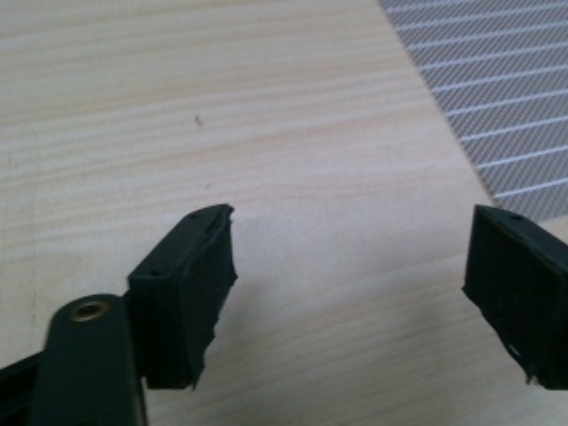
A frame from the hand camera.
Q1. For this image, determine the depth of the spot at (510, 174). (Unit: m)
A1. Approx. 0.127m.

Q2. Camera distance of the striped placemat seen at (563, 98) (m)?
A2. Approx. 0.143m.

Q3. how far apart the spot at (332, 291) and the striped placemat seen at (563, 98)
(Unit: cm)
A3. Approx. 12.3cm.

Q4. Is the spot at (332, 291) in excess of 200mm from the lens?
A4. Nope.

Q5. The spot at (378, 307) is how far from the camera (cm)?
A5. Approx. 10.9cm.

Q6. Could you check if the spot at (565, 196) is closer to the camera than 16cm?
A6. Yep.

